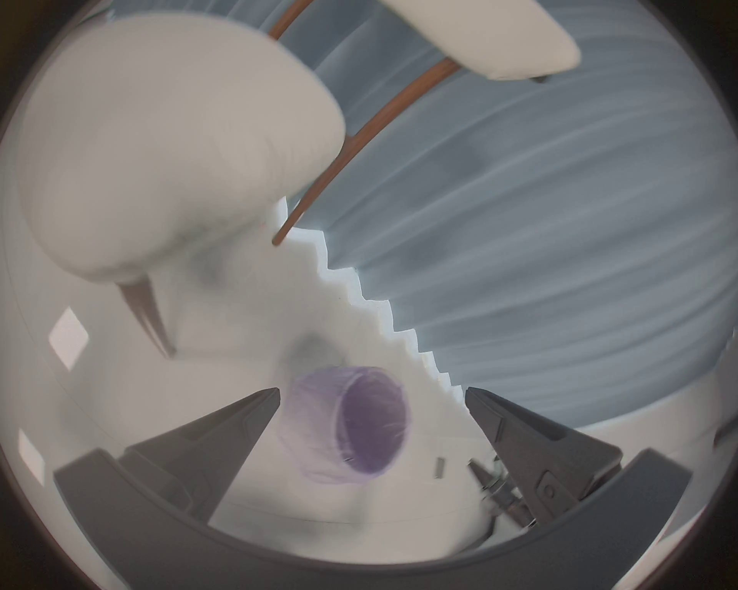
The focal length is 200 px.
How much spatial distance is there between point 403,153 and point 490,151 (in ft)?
0.67

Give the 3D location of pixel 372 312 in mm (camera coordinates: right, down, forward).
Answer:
(14, 72, 820)

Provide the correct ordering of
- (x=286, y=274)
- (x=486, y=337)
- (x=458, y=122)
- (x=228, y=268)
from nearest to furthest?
(x=458, y=122)
(x=228, y=268)
(x=286, y=274)
(x=486, y=337)

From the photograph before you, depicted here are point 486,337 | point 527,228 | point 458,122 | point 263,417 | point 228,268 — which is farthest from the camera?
point 486,337

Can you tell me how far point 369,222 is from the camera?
0.56 meters

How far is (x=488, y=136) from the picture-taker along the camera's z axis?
0.33m

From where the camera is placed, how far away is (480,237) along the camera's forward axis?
46.9cm

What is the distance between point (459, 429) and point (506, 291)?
1.04 metres

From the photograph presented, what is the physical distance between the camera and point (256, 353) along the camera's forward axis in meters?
0.45

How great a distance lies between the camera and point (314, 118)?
153mm

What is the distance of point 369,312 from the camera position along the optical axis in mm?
805

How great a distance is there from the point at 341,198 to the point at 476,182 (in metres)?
0.36

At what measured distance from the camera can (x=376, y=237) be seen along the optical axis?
0.54 metres

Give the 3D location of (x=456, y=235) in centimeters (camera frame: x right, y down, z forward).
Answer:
(24.2, -16.6, 51.4)

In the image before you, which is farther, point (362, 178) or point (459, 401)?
point (459, 401)

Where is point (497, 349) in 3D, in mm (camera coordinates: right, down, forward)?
(585, 246, 797)

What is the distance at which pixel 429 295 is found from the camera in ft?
2.41

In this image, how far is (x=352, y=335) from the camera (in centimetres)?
70.4

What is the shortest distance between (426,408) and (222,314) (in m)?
0.95

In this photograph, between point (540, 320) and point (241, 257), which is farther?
point (540, 320)

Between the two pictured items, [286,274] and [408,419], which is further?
[286,274]

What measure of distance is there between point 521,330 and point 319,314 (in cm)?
74.0

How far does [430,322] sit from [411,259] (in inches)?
10.24
